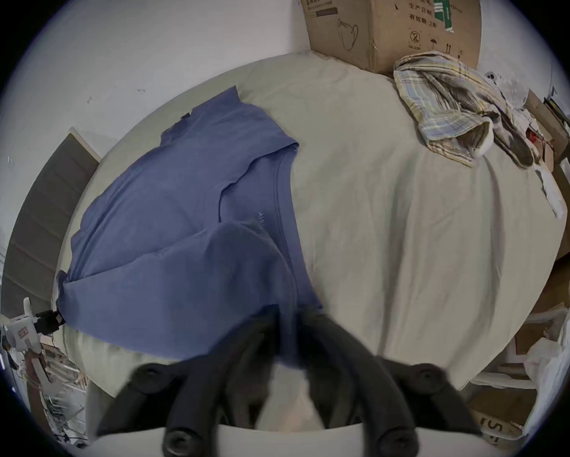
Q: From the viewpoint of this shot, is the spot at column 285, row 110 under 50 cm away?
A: Yes
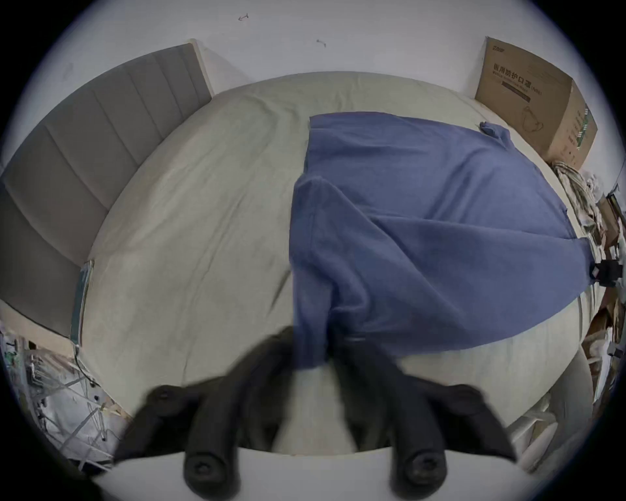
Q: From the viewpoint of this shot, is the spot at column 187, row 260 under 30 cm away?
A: Yes
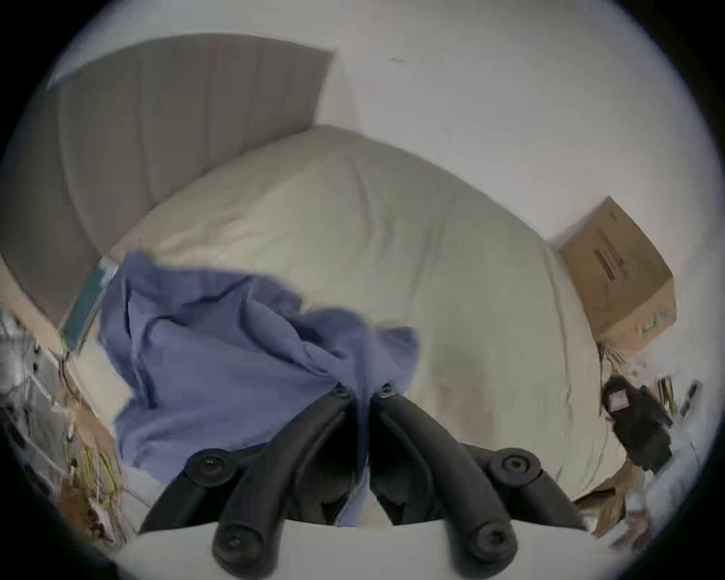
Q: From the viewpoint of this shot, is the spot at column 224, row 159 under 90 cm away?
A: Yes
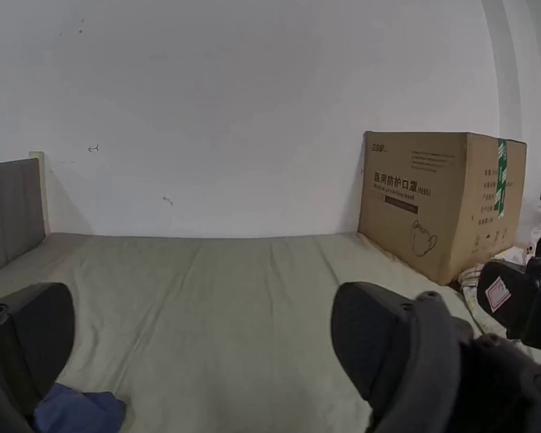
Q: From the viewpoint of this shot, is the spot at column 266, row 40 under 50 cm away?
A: No
